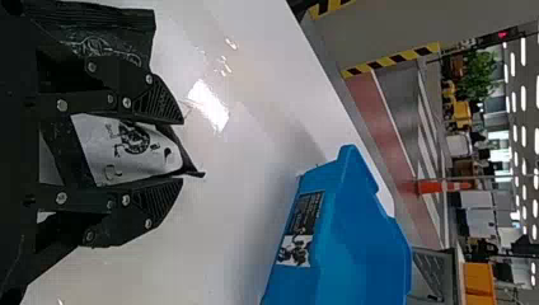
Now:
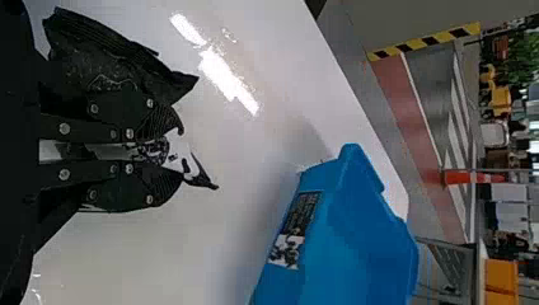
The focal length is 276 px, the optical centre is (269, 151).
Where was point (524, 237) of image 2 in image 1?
[493, 241]
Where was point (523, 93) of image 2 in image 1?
[480, 107]
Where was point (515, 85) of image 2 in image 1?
[473, 100]
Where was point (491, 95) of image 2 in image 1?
[453, 109]
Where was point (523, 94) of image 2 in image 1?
[480, 108]
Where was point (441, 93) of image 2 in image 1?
[409, 107]
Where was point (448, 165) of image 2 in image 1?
[420, 176]
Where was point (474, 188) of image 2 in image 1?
[446, 197]
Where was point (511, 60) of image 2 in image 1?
[467, 77]
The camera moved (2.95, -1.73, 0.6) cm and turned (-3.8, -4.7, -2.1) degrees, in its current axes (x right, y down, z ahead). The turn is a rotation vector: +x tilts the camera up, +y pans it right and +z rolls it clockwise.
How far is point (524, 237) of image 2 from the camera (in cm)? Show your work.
Same point in image 1: (493, 241)
Lens distortion: small
With the camera's turn undone = (493, 241) rotated by (3.8, 4.7, 2.1) degrees = (524, 236)
Shift in y = 236 - 237 = -1 px, too small to triangulate
Depth: about 609.5 cm
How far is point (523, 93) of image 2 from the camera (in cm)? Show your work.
Same point in image 1: (480, 107)
Lens distortion: small
With the camera's turn undone = (480, 107) rotated by (3.8, 4.7, 2.1) degrees = (523, 93)
Shift in x = 523 - 523 = 0 px, too small to triangulate
Depth: about 670.1 cm
